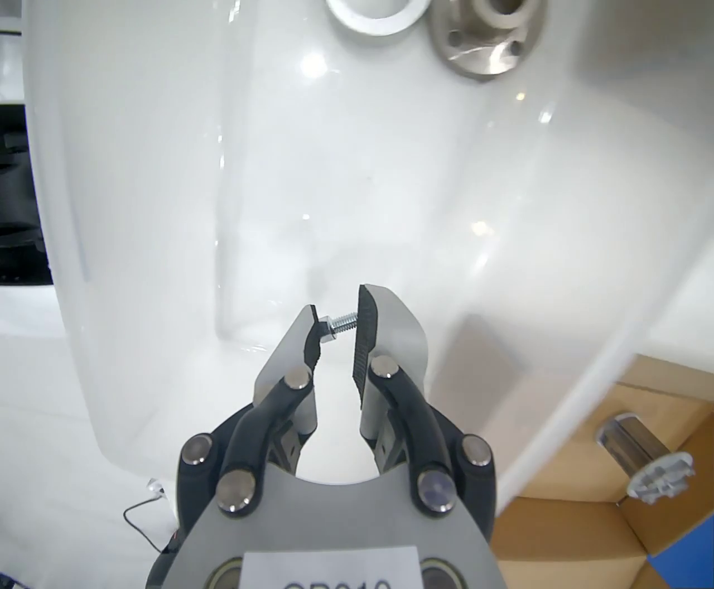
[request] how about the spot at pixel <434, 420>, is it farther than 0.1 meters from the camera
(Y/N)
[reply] N
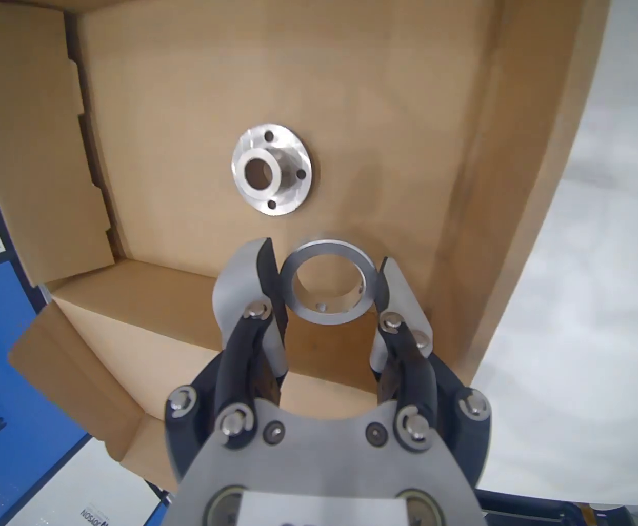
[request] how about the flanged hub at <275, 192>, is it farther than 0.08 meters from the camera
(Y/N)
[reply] Y
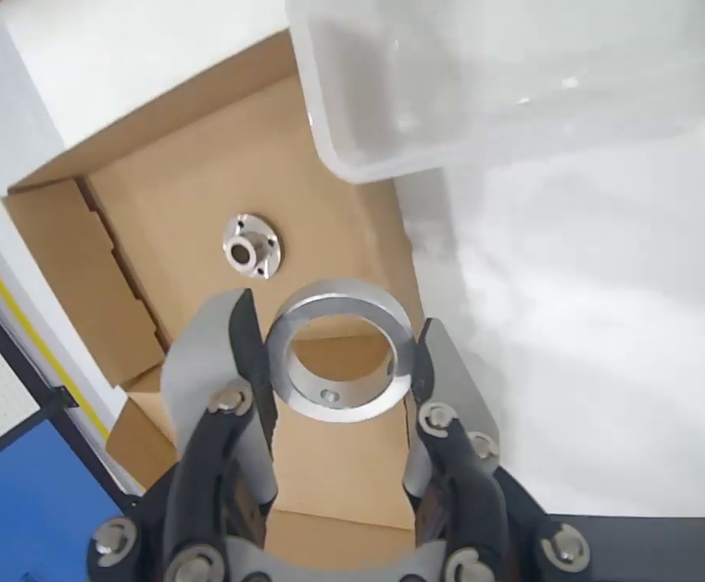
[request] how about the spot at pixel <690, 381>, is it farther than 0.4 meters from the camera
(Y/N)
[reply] N
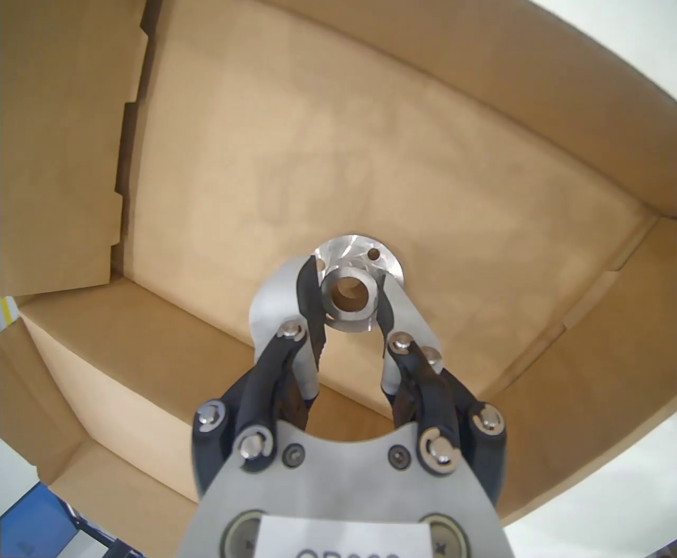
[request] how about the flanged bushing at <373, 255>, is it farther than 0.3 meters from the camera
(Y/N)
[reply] N
